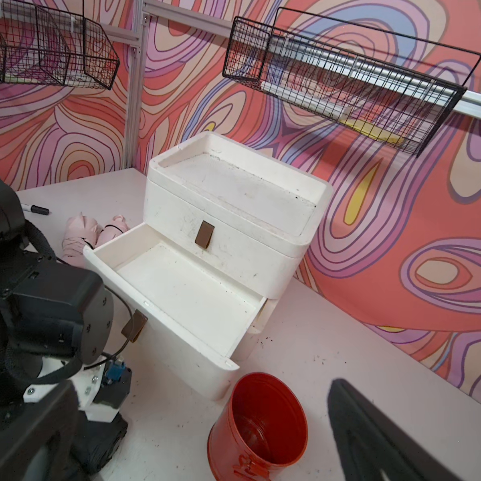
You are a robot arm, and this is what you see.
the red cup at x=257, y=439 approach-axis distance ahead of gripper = 0.167 meters.
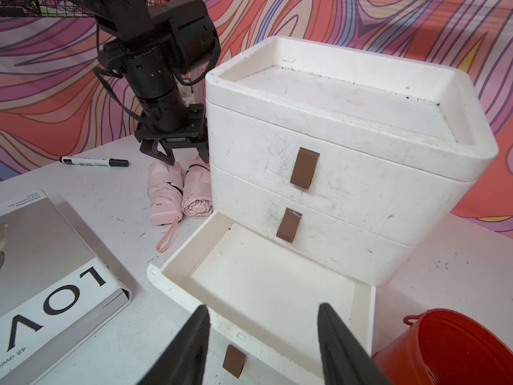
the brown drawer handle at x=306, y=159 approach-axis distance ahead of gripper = 0.145 meters.
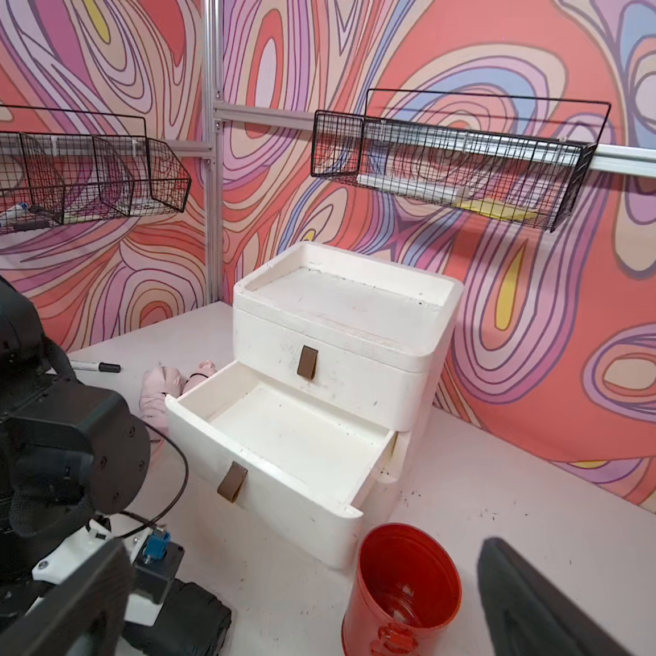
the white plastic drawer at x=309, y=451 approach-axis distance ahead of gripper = 0.336 meters.
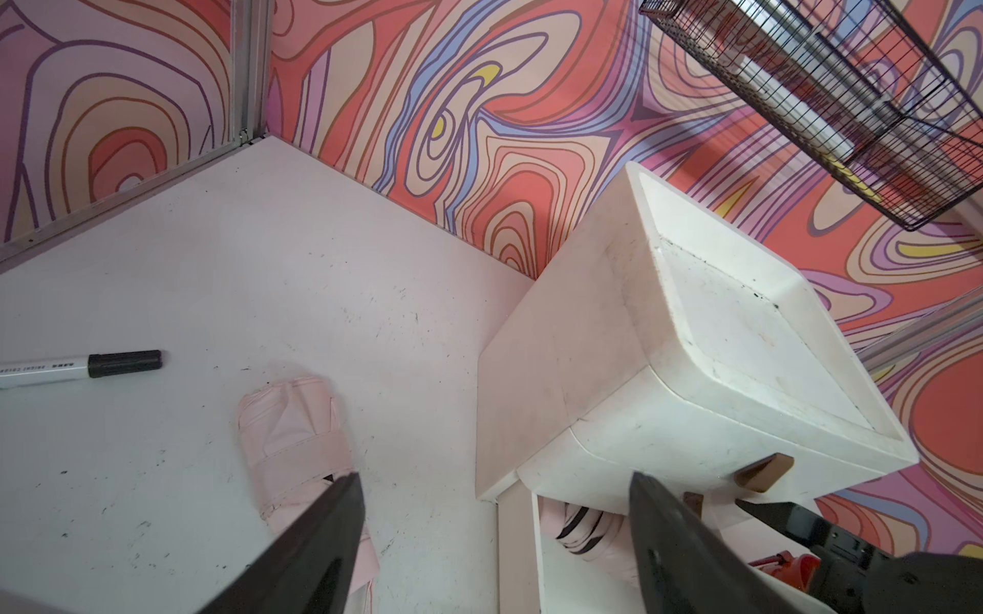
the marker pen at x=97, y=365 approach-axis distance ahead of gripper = 0.141 meters.
